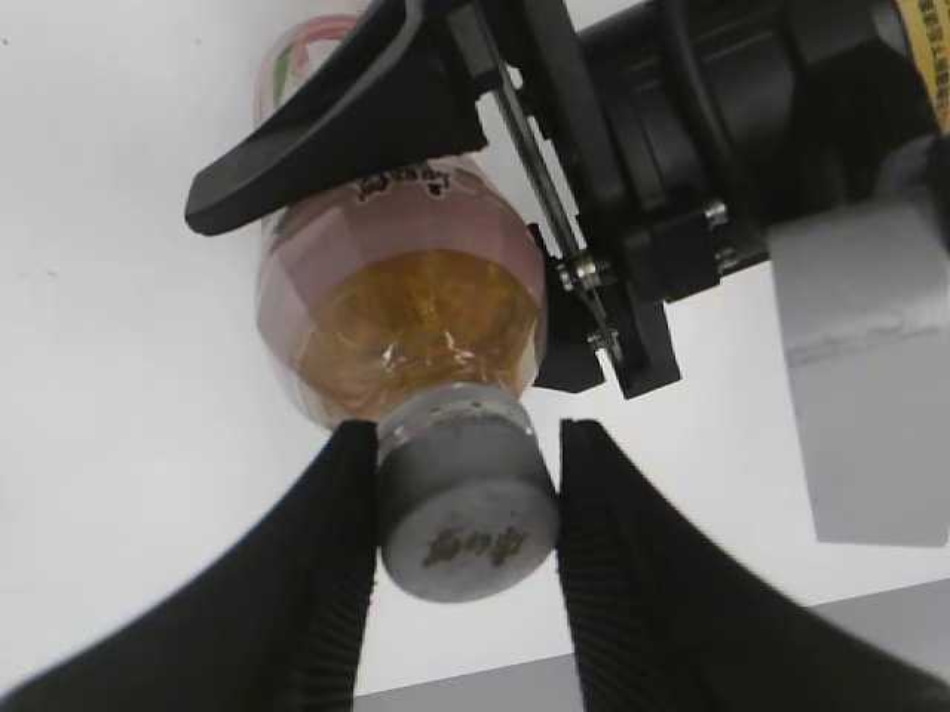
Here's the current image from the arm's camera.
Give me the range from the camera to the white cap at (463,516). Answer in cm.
11.0 cm
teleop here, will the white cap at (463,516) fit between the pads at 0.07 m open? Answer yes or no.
Yes
